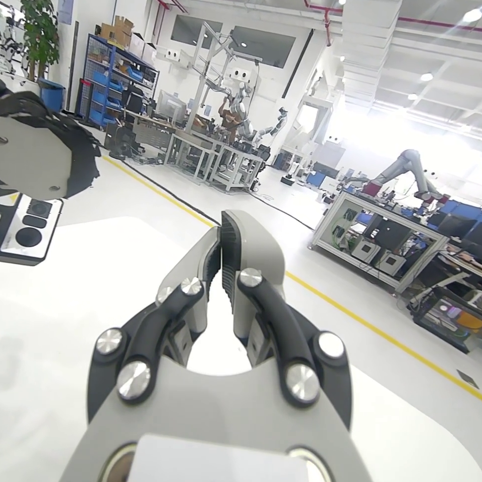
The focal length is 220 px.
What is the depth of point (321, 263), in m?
2.93
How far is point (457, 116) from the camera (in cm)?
512.8
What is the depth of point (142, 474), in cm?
4.3
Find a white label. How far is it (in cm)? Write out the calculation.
Pixel: (171, 469)
Edges: (131, 468), (307, 468)
Size in the image = 307 - 131 = 176 px
True size ~ 3.4 cm
Depth = focal length * true size / size in the image = 220 * 3.4 / 176 = 4.2 cm
